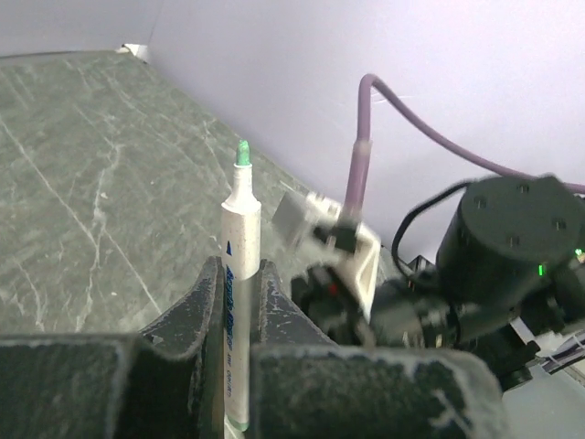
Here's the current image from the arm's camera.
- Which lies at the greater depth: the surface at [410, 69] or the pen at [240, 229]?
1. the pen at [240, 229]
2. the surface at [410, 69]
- 2.
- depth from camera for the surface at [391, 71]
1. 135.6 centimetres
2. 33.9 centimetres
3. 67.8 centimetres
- 3.
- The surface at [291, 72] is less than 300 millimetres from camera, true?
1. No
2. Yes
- 1.
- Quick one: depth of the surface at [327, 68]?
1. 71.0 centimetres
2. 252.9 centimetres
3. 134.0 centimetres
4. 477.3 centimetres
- 1.
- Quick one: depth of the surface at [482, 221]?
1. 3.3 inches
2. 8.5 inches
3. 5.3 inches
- 2.
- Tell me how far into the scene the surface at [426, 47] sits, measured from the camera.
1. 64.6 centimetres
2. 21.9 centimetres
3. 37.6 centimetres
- 1.
